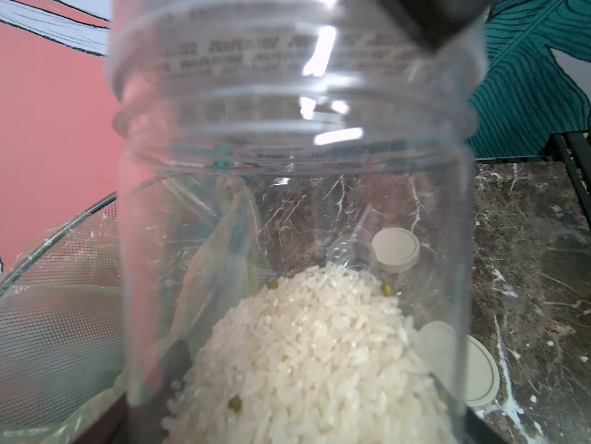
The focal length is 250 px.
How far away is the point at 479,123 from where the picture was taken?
0.549 m

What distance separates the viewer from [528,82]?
475 millimetres

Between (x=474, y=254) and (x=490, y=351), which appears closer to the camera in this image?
(x=490, y=351)

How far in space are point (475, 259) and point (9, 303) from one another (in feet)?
1.903

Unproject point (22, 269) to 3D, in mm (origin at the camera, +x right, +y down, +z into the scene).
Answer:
(-278, 45, 244)

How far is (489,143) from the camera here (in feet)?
1.872

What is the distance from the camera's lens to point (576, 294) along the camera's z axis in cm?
33.2

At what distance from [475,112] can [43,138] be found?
82.2 centimetres

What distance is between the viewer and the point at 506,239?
1.337 feet

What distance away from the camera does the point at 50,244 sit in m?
0.264

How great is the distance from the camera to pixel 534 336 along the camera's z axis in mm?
317

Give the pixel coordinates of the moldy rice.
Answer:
[303, 346]

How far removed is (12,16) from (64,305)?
1.440ft

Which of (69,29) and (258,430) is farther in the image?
(69,29)

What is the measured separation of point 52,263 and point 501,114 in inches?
30.74

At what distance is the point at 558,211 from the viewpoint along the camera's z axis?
0.411 meters

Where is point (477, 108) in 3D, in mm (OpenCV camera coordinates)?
(384, -224, 532)

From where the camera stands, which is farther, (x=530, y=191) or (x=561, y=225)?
(x=530, y=191)
